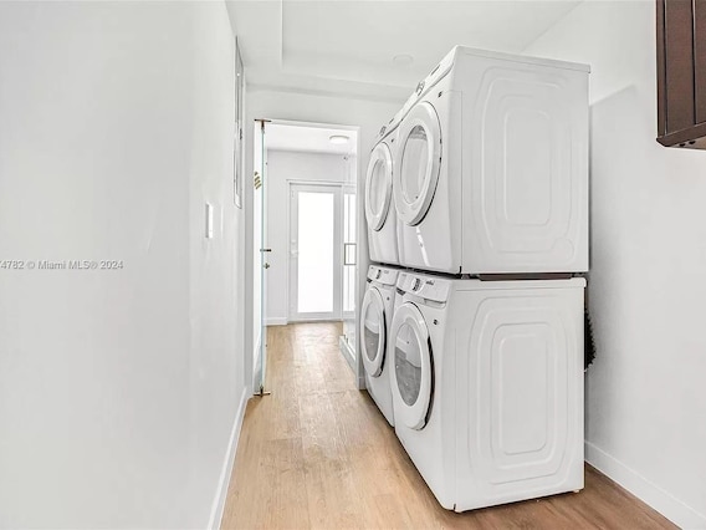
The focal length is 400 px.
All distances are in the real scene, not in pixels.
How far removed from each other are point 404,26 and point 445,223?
1.43 metres

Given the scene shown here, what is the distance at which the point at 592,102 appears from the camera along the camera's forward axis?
200cm

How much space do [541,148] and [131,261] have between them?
1.63 metres

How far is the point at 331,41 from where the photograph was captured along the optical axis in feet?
8.42

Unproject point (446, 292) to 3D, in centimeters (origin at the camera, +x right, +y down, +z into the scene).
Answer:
(38, 11, 164)

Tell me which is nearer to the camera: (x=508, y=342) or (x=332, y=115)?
(x=508, y=342)

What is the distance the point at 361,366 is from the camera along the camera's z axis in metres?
3.16

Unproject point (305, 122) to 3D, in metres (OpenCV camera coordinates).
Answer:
(-0.36, -1.08, 3.08)

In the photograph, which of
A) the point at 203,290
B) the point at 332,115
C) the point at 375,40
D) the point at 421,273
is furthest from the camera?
the point at 332,115

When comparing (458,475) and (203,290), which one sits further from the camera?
(458,475)

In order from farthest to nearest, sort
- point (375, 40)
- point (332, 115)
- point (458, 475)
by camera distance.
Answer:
point (332, 115) → point (375, 40) → point (458, 475)

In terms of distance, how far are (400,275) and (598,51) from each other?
1.48 m

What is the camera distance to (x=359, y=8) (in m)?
2.20

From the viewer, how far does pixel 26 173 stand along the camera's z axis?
1.97 feet

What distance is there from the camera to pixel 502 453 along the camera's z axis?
5.52 ft

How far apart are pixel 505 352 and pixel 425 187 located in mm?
781

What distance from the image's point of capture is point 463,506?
5.38ft

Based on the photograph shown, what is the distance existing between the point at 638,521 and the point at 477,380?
84 cm

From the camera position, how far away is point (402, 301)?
6.94ft

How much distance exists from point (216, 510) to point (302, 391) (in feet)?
4.94

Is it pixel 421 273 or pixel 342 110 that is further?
pixel 342 110

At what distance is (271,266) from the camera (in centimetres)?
570

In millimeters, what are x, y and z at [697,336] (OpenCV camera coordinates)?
(1306, 270, 1484)
